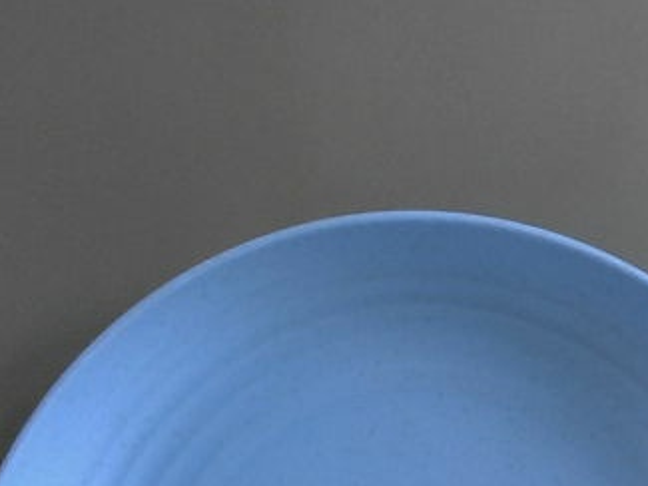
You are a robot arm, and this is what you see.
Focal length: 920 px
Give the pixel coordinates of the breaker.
No breaker visible.
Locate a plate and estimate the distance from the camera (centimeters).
x=405, y=427, 24.4 cm
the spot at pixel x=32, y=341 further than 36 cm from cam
No.
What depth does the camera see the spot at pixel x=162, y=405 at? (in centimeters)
24.1
